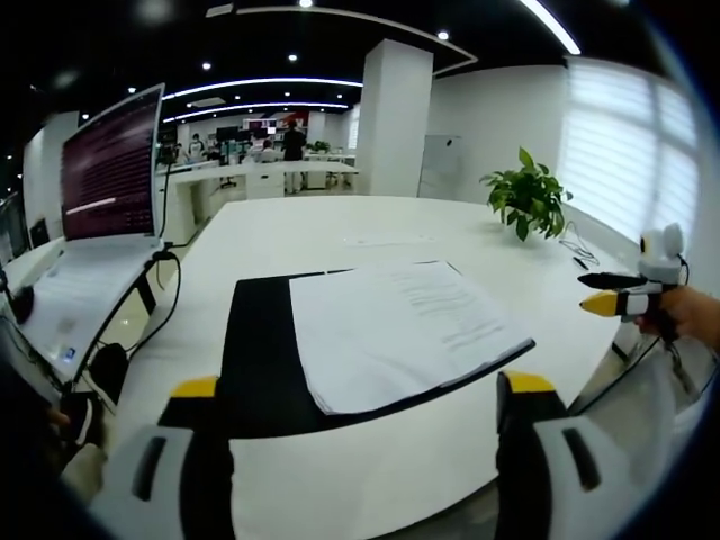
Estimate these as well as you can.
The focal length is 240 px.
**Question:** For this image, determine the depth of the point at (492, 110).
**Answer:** Around 227.2 cm.

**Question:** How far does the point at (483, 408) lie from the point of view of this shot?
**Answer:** Somewhere near 23.0 cm.

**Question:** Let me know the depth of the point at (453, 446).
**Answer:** It's 19.0 cm away.

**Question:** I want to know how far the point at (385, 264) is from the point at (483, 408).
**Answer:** I get 36.5 cm.

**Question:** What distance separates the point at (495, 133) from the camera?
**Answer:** The camera is 233.2 cm from the point at (495, 133).

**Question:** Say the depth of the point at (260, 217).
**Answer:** Approximately 77.1 cm.

